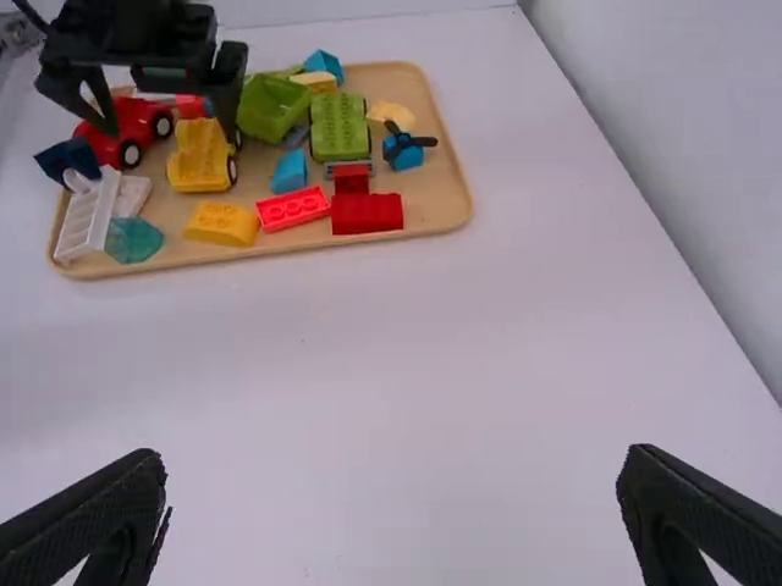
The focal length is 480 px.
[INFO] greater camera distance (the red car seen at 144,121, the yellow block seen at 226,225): red car
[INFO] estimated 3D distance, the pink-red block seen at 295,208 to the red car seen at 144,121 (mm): 191
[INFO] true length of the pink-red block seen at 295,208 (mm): 64
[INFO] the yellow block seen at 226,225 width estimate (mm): 37
